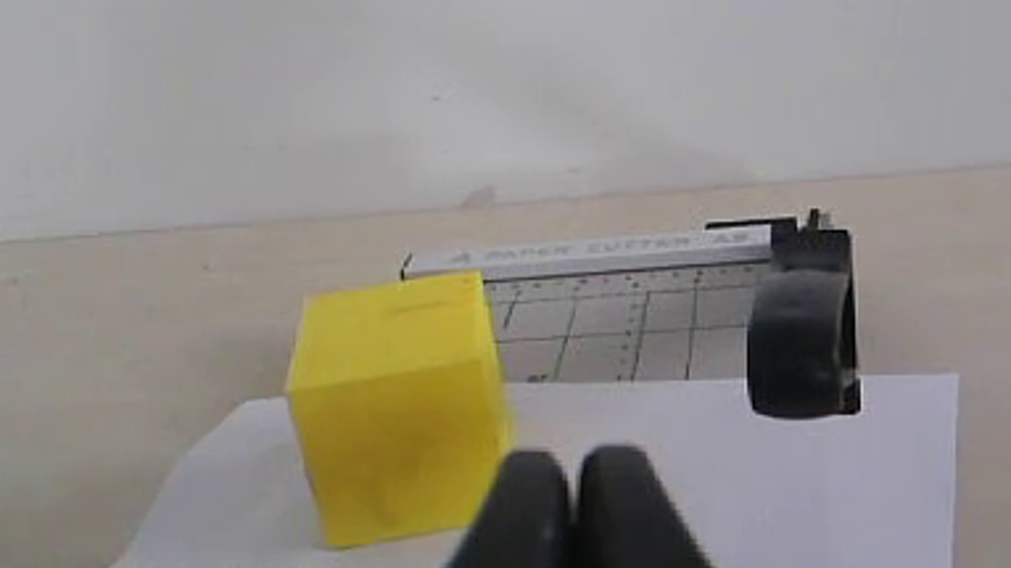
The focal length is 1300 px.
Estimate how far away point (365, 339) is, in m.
0.41
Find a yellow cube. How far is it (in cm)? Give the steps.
Pixel: (399, 400)
Edge pixels: (378, 287), (420, 532)
Span in the image = √((420 - 378)² + (532 - 287)²) = 249 px
Real span ≈ 8.1 cm
Depth = focal length · real span / span in the image = 1300 · 8.1 / 249 = 42.3 cm
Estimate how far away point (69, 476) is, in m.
0.56
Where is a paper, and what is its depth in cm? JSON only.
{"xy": [814, 505], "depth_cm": 39.1}
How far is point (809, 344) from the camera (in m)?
0.24
